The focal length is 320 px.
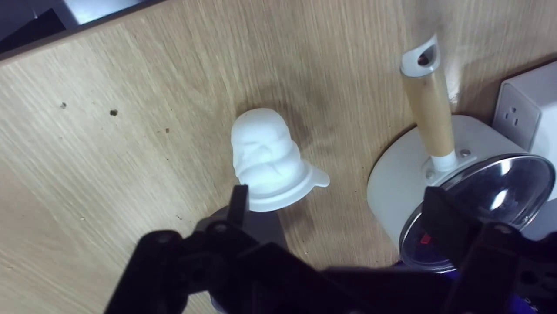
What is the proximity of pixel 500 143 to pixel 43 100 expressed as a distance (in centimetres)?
39.6

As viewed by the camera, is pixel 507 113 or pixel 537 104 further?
pixel 507 113

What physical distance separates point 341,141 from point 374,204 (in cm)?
9.0

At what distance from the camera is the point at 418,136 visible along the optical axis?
0.325m

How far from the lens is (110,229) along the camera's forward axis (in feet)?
1.060

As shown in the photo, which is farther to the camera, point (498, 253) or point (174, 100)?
point (174, 100)

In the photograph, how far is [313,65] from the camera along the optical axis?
0.271 meters

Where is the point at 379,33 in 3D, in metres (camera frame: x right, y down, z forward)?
(0.085, -0.105, 0.269)

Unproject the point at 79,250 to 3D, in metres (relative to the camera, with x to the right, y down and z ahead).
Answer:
(-0.205, 0.095, 0.329)

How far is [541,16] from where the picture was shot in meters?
0.305

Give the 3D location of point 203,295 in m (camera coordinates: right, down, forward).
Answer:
(-0.102, 0.186, 0.434)

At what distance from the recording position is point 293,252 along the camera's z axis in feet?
1.395

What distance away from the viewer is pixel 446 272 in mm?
381

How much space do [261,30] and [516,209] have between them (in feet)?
1.048

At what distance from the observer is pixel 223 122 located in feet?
0.927

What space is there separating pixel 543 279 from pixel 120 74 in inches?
10.54

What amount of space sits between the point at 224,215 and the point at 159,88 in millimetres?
151

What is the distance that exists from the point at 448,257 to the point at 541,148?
286 mm

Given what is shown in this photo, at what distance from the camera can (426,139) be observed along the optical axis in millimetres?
248

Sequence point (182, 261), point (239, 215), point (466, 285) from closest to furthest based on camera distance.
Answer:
1. point (466, 285)
2. point (182, 261)
3. point (239, 215)

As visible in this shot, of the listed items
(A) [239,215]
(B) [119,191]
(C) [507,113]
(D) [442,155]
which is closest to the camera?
(A) [239,215]

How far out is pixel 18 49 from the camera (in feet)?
0.747

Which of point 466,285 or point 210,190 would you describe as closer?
point 466,285
